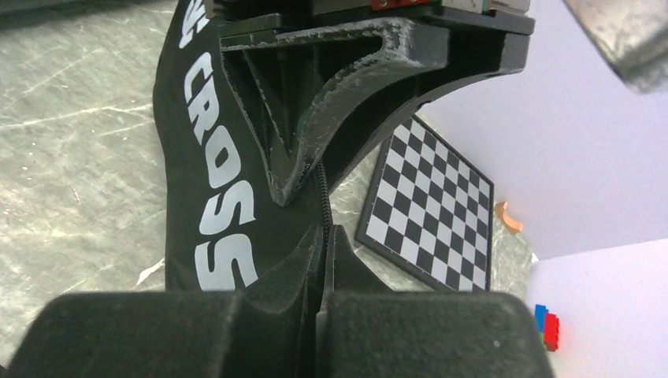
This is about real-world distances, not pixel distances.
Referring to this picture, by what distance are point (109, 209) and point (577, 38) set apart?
695 mm

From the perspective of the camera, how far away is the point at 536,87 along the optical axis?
0.612 metres

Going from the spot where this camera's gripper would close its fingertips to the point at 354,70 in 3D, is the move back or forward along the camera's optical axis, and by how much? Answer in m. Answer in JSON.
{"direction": "back", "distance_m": 0.057}

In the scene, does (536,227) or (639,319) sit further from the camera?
(536,227)

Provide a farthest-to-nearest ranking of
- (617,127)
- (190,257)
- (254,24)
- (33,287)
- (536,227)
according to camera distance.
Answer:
1. (536,227)
2. (617,127)
3. (33,287)
4. (190,257)
5. (254,24)

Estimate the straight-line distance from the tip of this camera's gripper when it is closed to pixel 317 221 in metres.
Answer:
0.007

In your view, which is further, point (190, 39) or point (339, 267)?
point (190, 39)

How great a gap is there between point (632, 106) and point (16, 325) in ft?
2.765

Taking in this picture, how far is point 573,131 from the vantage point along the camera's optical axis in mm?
629

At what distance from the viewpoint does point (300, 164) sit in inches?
5.87

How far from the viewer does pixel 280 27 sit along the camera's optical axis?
0.373 feet

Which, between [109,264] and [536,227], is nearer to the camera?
[109,264]

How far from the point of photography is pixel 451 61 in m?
0.119

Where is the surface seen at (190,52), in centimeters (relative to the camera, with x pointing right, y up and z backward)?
(-13.4, 12.1, -30.4)

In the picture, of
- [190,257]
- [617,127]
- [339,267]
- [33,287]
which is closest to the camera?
[339,267]

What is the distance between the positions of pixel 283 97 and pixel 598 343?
2.476 ft

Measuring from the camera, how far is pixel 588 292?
2.294 feet

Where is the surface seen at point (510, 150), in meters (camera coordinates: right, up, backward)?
(0.358, 0.077, -0.713)

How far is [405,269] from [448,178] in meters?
0.237

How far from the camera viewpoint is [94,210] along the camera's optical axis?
34.0cm

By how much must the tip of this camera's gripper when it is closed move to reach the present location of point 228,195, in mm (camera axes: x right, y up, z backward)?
(-66, 13, -71)

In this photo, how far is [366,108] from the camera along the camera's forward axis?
5.77 inches

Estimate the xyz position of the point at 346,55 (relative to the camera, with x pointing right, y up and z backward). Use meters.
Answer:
(0.002, 0.043, -0.110)

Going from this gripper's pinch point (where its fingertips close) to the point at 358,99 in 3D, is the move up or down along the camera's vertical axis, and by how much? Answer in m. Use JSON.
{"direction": "up", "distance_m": 0.047}

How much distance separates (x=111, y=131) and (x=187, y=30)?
146 millimetres

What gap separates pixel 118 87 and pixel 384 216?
39.8 centimetres

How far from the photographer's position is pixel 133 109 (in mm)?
396
